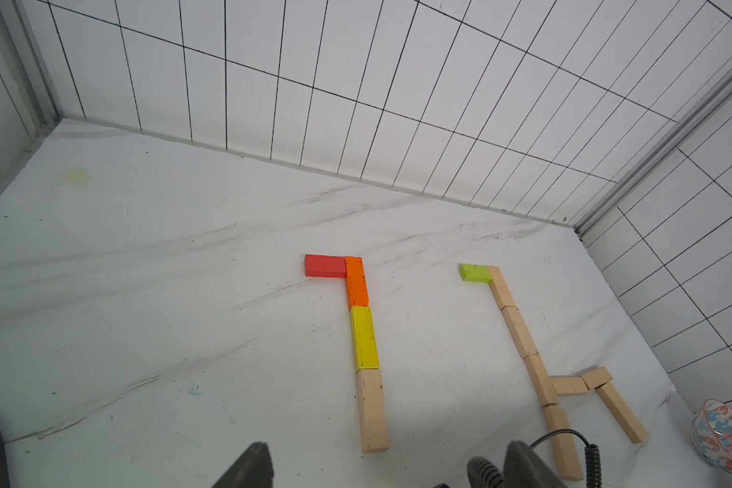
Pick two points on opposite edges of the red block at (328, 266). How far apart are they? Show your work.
Actual size ≈ 6.1 cm
Endpoints: (304, 265), (346, 267)
Size in pixels = √((346 - 304)² + (267 - 265)²) = 42 px
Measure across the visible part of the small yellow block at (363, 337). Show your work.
Actual size ≈ 8.2 cm
Endpoints: (359, 306), (368, 368)
Size in pixels = √((368 - 359)² + (368 - 306)²) = 63 px
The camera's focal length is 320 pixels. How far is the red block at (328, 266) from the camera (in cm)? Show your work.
Depth = focal length · actual size / size in pixels = 320 · 6.1 / 42 = 46.5 cm
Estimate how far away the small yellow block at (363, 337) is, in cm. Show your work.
Depth = focal length · actual size / size in pixels = 320 · 8.2 / 63 = 41.7 cm
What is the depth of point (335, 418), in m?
0.374
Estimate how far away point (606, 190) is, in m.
0.823
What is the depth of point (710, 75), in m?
0.622
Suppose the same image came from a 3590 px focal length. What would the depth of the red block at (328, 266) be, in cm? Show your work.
Depth = focal length · actual size / size in pixels = 3590 · 6.1 / 42 = 521.4 cm
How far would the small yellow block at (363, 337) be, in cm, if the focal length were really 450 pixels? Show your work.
Depth = focal length · actual size / size in pixels = 450 · 8.2 / 63 = 58.6 cm
